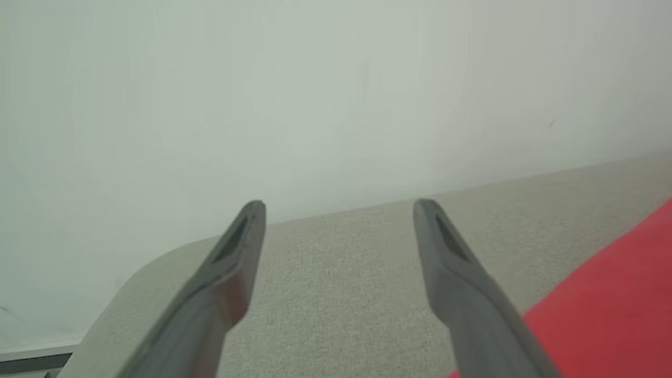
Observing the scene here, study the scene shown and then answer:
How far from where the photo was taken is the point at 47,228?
2.095 feet

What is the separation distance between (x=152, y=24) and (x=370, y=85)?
316 mm

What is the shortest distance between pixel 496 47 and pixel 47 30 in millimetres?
634

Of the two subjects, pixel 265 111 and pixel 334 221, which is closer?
pixel 334 221

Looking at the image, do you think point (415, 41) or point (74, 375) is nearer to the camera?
point (74, 375)

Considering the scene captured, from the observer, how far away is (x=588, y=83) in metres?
0.542

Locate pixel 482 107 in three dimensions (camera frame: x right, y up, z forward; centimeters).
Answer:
(22.1, 12.3, 55.7)

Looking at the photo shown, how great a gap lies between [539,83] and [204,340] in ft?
1.978

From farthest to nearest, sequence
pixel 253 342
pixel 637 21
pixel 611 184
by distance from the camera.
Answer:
pixel 637 21 → pixel 611 184 → pixel 253 342

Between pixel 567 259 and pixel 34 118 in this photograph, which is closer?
pixel 567 259

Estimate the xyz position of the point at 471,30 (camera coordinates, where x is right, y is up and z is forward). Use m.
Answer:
(0.187, 0.220, 0.513)

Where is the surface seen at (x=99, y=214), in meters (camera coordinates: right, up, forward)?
(-0.410, -0.044, 0.628)

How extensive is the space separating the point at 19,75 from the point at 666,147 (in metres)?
1.015

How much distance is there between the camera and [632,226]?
0.311 meters

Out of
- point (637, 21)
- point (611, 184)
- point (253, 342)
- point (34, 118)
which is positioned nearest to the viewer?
point (253, 342)

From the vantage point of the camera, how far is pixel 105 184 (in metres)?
0.605

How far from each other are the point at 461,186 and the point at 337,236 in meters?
0.298

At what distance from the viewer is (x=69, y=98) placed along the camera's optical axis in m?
0.547

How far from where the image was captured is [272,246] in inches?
16.59

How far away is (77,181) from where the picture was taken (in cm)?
60.2

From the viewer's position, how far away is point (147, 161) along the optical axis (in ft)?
1.932

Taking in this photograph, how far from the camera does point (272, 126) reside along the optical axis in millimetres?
568

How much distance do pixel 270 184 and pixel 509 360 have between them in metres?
0.562
